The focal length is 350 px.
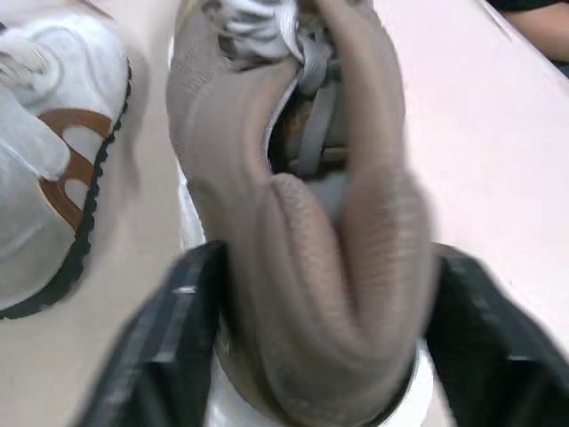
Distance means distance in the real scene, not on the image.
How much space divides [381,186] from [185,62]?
8.5 centimetres

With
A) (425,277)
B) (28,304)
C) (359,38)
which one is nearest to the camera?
(425,277)

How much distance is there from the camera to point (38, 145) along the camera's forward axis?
0.14m

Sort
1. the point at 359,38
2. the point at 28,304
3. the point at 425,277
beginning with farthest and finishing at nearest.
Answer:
the point at 28,304
the point at 359,38
the point at 425,277

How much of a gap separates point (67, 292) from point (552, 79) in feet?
0.93

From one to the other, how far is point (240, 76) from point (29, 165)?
101mm

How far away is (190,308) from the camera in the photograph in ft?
0.21

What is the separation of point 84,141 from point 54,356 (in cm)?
9.4

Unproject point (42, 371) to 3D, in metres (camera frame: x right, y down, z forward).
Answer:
(-0.089, 0.057, 0.126)

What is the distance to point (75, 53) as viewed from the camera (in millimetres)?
176

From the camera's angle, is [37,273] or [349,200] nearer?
[349,200]

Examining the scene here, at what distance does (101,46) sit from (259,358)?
18.9 centimetres

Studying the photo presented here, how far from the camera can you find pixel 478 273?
71 mm

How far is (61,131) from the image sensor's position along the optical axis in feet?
0.51

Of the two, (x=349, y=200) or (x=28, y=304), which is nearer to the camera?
(x=349, y=200)

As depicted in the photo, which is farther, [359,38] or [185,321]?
[359,38]

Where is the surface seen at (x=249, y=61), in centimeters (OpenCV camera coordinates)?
(-1.1, -4.5, 10.2)

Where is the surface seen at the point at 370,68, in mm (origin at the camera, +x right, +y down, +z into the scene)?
(21, -36, 85)

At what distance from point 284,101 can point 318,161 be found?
0.063 feet

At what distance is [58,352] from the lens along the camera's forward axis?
129mm

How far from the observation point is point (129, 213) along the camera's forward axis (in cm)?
15.4

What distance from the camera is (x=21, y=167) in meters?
0.14

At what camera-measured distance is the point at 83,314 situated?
0.440 feet
